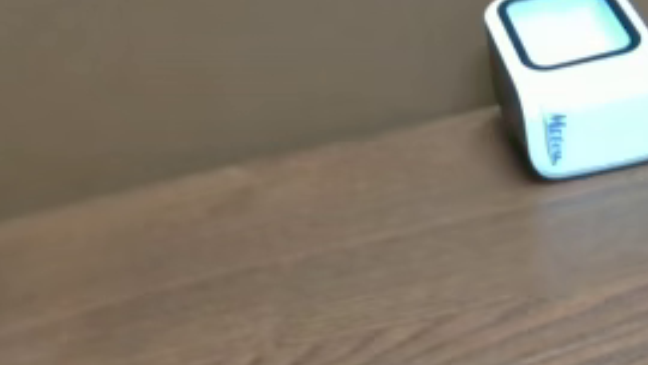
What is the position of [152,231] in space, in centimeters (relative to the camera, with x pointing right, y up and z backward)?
(-12.3, -3.6, -55.5)

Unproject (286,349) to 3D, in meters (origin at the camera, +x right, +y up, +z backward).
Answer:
(-0.019, -0.086, -0.397)

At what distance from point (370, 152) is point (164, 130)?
0.173 metres

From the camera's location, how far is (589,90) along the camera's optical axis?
471 mm

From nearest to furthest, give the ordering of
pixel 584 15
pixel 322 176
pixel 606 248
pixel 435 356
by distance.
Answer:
pixel 435 356
pixel 606 248
pixel 584 15
pixel 322 176

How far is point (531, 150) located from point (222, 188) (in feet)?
0.762

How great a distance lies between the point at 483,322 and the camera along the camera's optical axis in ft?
1.252

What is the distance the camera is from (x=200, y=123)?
0.637 m

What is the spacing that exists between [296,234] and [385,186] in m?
0.075

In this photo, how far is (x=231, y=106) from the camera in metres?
0.631

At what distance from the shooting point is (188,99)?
0.629 metres

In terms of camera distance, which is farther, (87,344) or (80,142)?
(80,142)

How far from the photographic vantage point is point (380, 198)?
1.721 feet

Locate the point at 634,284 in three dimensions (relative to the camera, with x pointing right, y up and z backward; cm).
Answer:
(15.3, -5.0, -38.4)

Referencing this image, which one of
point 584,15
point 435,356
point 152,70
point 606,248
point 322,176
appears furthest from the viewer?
point 152,70

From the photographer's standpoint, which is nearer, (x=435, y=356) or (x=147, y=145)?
(x=435, y=356)

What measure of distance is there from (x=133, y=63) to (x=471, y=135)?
265 mm

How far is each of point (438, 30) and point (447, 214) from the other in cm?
18.0

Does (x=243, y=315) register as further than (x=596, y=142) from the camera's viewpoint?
No

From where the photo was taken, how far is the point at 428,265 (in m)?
0.439

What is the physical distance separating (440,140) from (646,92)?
157mm

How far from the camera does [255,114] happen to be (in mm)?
634

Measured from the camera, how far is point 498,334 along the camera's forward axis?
372 mm
